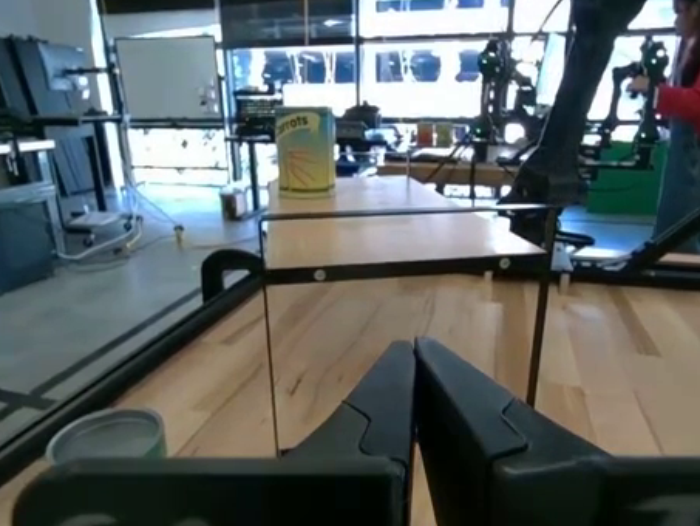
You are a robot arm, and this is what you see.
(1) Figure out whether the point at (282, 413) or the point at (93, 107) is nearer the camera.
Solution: the point at (282, 413)
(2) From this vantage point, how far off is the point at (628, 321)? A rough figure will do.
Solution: about 59 cm
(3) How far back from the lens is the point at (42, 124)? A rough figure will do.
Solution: about 359 cm
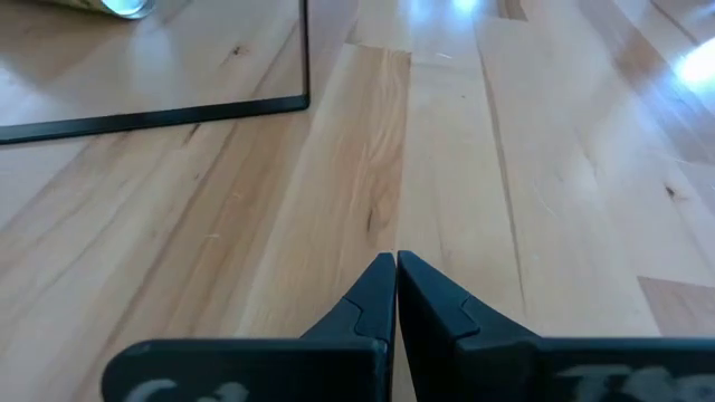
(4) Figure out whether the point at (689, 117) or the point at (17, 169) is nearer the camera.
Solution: the point at (17, 169)
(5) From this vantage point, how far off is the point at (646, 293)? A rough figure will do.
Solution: about 12 cm
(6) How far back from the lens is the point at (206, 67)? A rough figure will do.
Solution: about 20 cm
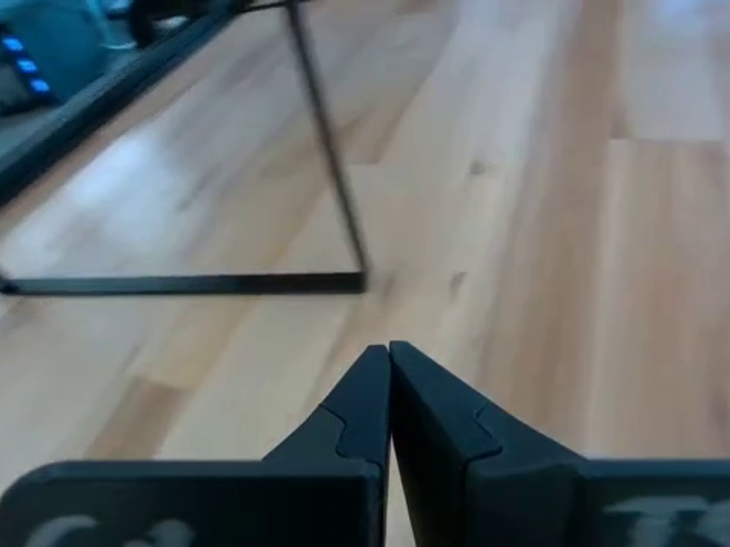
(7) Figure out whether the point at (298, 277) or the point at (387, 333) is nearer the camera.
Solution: the point at (387, 333)
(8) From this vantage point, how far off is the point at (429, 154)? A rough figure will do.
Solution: about 27 cm
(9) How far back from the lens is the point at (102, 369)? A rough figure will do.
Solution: about 20 cm
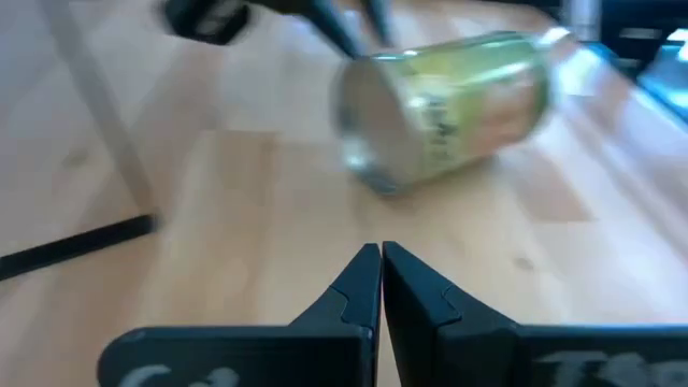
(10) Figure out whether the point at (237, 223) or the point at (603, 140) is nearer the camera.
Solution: the point at (237, 223)
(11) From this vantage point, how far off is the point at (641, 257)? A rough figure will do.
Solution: about 17 cm
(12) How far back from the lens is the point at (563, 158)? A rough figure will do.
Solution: about 23 cm
